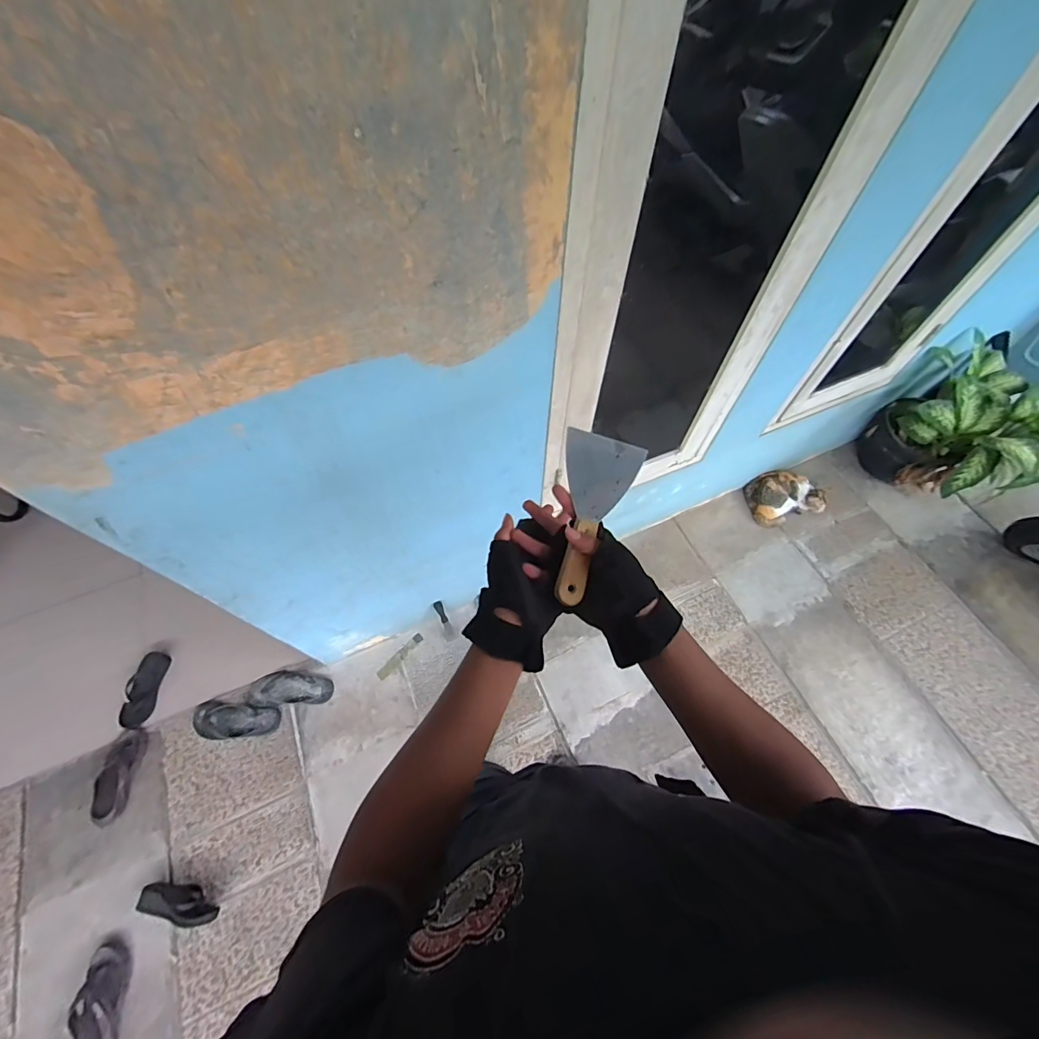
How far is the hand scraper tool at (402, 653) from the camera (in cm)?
164.3
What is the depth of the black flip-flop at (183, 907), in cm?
127.0
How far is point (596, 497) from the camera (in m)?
0.48
